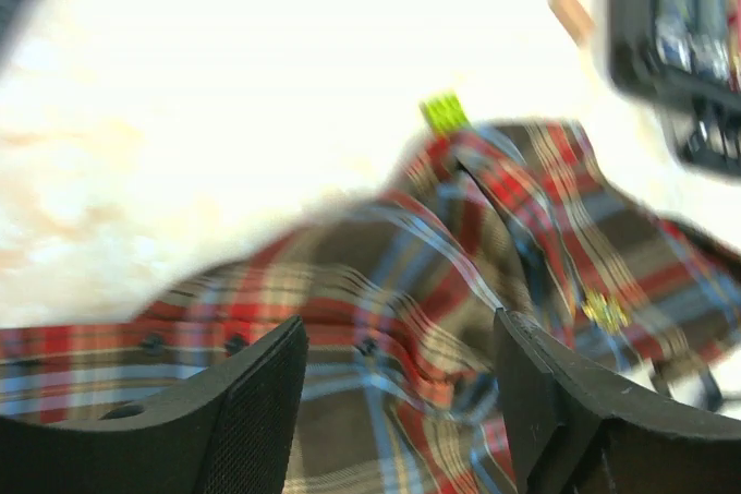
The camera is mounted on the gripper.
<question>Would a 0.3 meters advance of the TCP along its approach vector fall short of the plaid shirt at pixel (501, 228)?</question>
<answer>nope</answer>
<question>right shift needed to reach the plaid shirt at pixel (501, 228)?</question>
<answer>yep</answer>
